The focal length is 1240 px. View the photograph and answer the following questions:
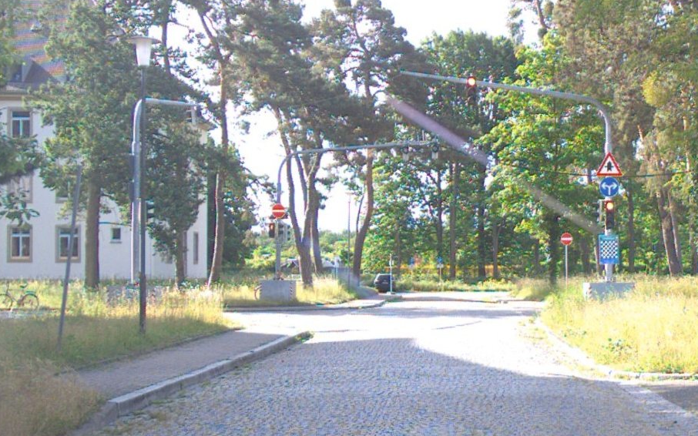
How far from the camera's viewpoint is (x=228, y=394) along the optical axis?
53.2 ft

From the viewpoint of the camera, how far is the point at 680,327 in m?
22.6

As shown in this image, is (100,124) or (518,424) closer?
(518,424)

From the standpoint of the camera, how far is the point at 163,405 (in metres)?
15.4

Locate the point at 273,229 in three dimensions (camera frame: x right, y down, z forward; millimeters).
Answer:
(-3308, 522, 55612)

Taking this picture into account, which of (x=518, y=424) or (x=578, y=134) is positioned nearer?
(x=518, y=424)

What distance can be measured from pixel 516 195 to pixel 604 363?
48283 millimetres

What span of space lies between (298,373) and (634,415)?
714 cm

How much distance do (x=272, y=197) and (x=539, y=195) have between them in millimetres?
16611

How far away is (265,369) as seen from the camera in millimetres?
20683

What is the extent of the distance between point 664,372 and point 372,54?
62.9m

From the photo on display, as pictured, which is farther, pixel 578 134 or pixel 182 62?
pixel 578 134

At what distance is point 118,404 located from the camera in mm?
14000

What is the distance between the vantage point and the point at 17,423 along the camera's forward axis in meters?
11.9

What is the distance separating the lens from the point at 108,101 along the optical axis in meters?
53.8

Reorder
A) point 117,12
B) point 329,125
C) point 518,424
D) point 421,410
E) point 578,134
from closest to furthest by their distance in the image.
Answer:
point 518,424, point 421,410, point 117,12, point 329,125, point 578,134

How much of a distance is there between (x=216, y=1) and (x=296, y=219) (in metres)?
11.1

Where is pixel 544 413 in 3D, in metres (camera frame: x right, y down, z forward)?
(2.10, 2.01, 13.21)

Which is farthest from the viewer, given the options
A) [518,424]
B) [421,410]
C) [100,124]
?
[100,124]

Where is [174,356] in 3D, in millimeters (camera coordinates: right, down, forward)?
(-2938, 2255, 21616)

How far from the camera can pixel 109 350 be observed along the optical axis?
20.6 meters

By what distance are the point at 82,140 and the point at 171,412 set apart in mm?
39402

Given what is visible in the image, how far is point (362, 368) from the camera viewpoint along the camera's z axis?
64.2 feet
